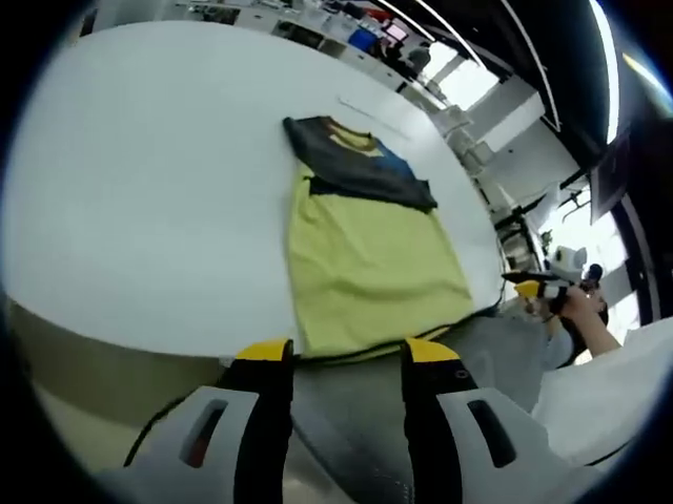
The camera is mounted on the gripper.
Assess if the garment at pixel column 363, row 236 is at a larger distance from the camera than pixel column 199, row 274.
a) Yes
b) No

a)

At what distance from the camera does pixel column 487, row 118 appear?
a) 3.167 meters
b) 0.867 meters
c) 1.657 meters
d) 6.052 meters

a)

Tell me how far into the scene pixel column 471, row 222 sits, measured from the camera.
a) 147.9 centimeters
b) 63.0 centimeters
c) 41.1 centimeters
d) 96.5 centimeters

b)

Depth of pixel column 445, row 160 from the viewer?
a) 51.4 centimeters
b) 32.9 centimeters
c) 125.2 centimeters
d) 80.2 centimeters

d)

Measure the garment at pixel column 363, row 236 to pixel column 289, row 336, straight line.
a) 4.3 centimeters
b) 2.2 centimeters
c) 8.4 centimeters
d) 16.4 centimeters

d)

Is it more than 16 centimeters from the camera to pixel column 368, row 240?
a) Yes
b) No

a)

